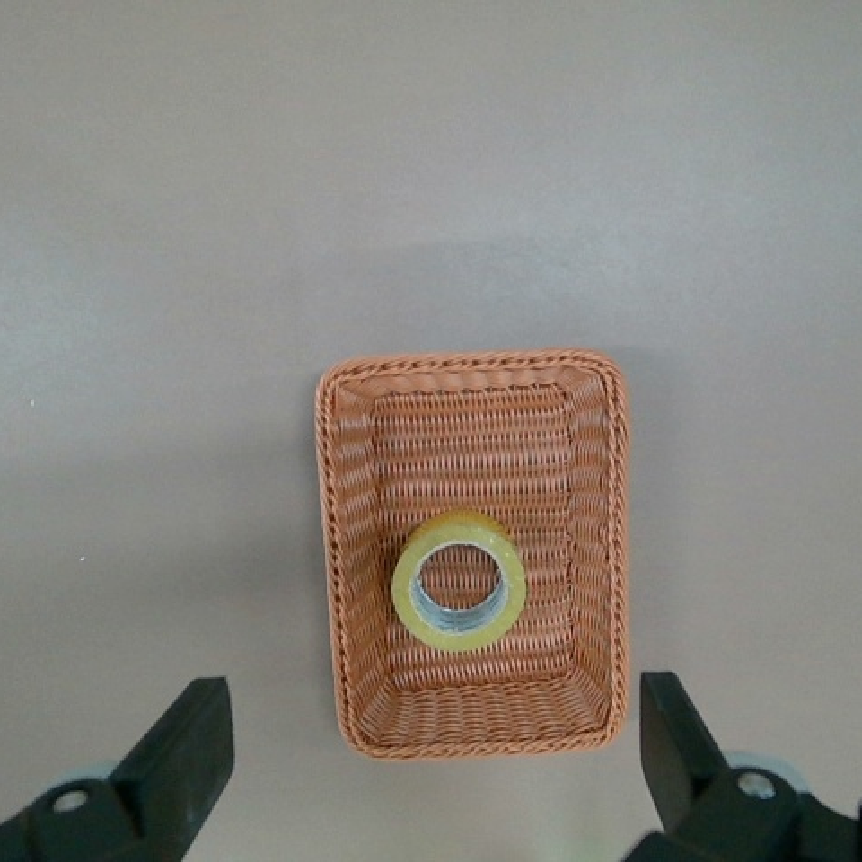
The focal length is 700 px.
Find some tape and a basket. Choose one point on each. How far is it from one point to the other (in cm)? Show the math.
Tape: at (455, 629), depth ≈ 59.1 cm
Basket: at (516, 439), depth ≈ 60.5 cm
Difference in the image plane ≈ 17.0 cm
Depth difference = 60.5 - 59.1 = 1.4 cm
Distance = √(difference in the image plane² + depth difference²) = √(17.0² + 1.4²) = 17.1 cm
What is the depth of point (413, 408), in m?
0.60
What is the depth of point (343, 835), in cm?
65.9
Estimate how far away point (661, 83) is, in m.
0.57
